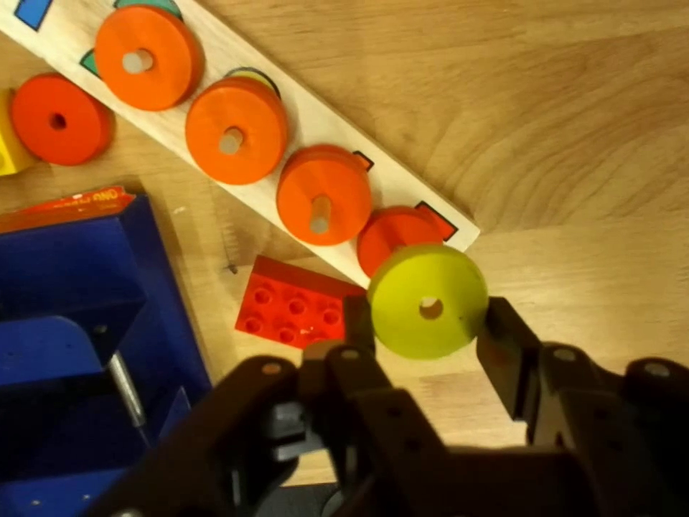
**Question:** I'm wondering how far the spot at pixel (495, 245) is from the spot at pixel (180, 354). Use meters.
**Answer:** Around 0.161 m.

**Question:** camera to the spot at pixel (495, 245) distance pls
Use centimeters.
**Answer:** About 24.7 cm from the camera.

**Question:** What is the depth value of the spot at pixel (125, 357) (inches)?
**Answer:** Around 8.5 in.

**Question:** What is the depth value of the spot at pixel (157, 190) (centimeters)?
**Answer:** I'd estimate 23.6 cm.

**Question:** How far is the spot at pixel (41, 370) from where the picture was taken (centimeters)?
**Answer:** Close to 17.7 cm.

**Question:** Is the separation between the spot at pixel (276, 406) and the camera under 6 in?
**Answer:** yes

